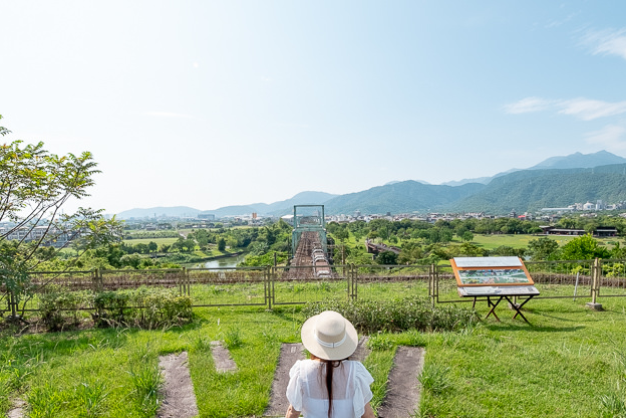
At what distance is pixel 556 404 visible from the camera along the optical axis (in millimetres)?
3761

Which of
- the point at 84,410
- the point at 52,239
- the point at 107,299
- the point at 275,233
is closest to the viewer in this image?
the point at 84,410

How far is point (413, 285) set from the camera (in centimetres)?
1409

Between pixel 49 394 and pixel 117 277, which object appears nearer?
pixel 49 394

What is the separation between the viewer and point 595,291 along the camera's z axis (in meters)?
10.0

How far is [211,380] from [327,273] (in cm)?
1272

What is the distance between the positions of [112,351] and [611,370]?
6.56 metres

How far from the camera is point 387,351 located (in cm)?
512

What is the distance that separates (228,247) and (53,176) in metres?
52.3

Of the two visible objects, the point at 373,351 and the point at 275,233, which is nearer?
the point at 373,351

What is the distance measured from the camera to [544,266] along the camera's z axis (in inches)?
709

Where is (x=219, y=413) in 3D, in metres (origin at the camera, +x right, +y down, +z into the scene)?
(-0.91, 2.01, 3.64)

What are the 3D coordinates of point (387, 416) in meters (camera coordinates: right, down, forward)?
(0.73, 2.05, 3.62)

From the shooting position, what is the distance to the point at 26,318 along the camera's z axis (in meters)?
8.67

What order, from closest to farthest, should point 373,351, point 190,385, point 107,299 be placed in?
point 190,385 < point 373,351 < point 107,299

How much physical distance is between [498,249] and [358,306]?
4661cm

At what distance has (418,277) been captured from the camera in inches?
602

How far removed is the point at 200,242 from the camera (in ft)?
213

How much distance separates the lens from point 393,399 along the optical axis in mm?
3923

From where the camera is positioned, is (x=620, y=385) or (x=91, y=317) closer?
(x=620, y=385)

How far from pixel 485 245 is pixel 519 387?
5660 cm

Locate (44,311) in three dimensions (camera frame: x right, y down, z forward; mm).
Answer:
(-5493, 2161, 7904)

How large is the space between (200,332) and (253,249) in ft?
164
